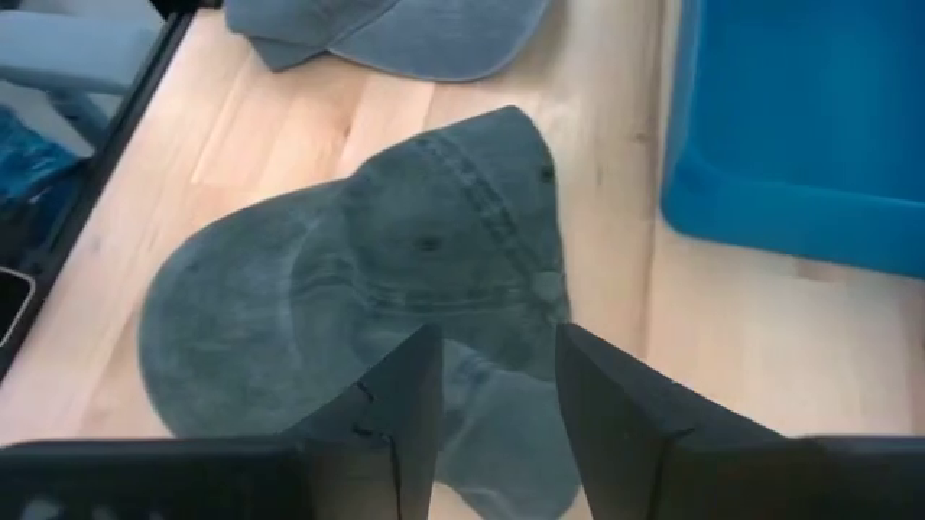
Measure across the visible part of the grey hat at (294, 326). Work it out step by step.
Physical size ≈ 19.9 cm
Edges: (139, 336), (569, 311)
Size in pixels = sqrt((569 - 139)^2 + (336 - 311)^2) = 431 px
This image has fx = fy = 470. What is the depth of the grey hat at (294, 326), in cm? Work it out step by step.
Depth = focal length * physical size / size in pixels = 470 * 19.9 / 431 = 21.7 cm
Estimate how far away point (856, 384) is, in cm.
20.8
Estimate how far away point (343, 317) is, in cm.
19.7
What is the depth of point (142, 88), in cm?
32.4
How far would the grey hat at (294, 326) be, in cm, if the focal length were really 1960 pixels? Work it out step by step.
Depth = focal length * physical size / size in pixels = 1960 * 19.9 / 431 = 90.5 cm
